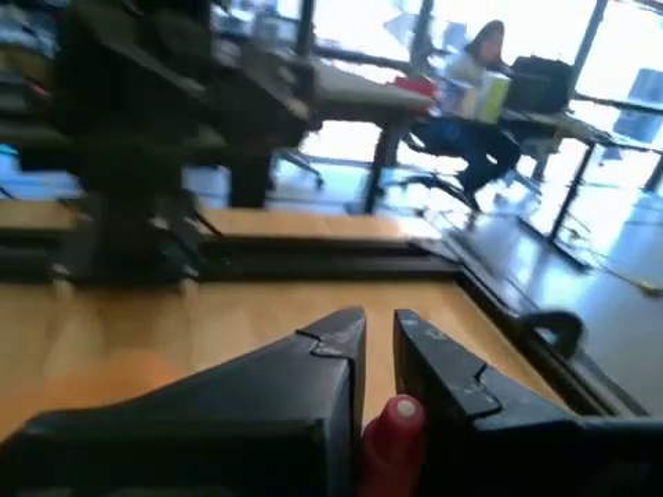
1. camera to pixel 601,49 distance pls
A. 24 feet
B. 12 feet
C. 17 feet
B
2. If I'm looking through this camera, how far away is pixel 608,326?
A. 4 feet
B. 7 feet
B
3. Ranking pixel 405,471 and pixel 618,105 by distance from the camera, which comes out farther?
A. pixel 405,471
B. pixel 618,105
B
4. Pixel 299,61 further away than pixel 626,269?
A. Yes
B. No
B
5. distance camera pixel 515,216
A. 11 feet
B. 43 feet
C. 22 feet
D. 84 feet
A
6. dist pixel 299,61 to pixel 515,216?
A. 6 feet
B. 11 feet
B
